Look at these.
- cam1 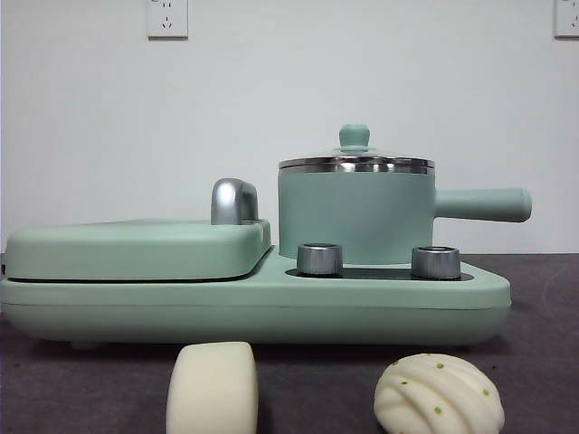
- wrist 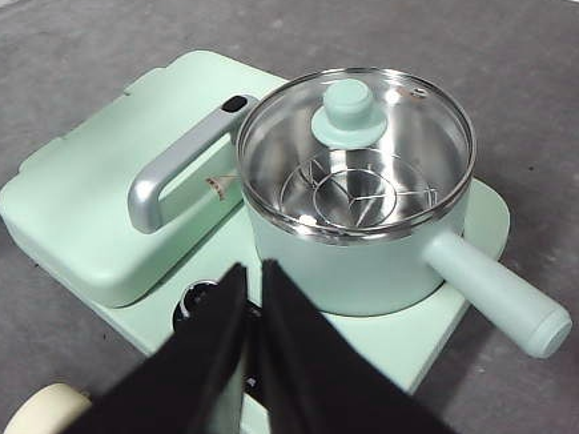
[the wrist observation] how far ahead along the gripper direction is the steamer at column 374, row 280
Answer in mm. 212
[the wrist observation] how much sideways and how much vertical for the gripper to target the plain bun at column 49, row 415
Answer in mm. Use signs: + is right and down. [-136, +246]
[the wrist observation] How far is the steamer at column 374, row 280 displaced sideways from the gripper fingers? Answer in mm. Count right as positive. +76
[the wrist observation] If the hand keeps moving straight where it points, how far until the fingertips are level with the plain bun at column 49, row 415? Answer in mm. 205
